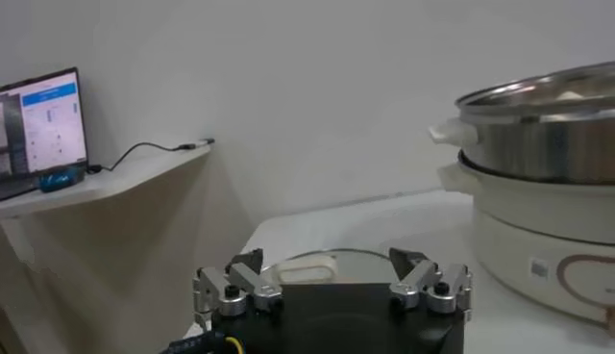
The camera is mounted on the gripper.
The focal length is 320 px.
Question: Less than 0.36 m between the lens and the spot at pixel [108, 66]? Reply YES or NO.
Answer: NO

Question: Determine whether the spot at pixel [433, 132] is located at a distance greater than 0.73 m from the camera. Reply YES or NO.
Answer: NO

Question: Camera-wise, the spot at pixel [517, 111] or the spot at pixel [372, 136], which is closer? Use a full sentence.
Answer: In the comparison between the spot at pixel [517, 111] and the spot at pixel [372, 136], the closer to the camera is the spot at pixel [517, 111].

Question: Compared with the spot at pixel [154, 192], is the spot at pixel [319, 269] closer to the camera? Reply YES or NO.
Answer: YES

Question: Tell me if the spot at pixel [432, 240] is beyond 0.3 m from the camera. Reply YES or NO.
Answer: YES

